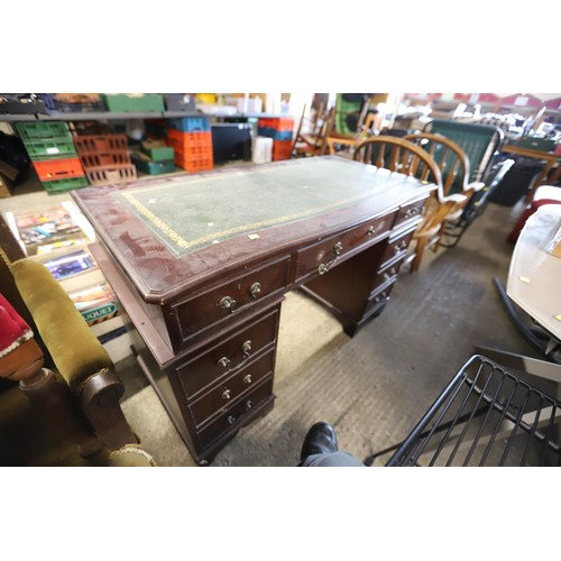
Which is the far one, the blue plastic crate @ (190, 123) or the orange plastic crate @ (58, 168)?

blue plastic crate

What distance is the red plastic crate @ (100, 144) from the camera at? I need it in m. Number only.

2.67

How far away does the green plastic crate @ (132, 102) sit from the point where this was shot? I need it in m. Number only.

2.60

